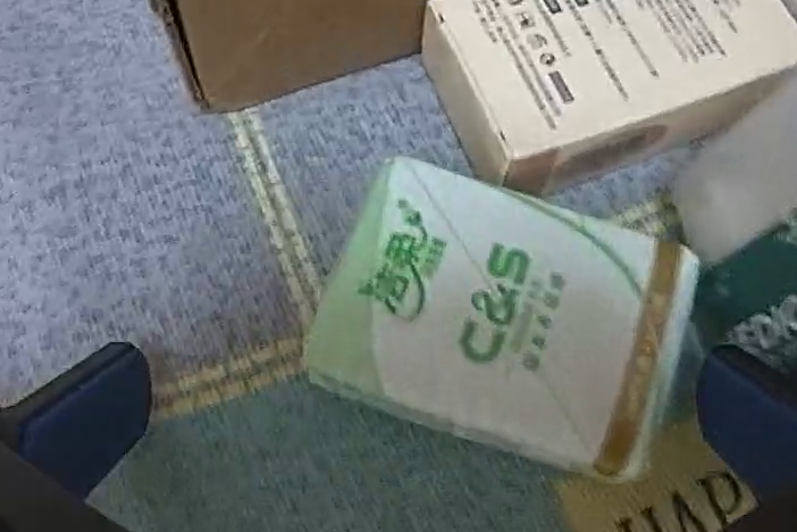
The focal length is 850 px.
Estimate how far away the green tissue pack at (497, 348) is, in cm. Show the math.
True span ≈ 4.5 cm
Edges: (468, 439), (545, 201)
Span in the image = √((545 - 468)² + (439 - 201)²) = 250 px
Distance = focal length × true span / span in the image = 850 × 4.5 / 250 = 15.3 cm
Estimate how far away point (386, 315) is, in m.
0.141
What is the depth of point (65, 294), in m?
0.155
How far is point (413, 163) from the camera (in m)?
0.155
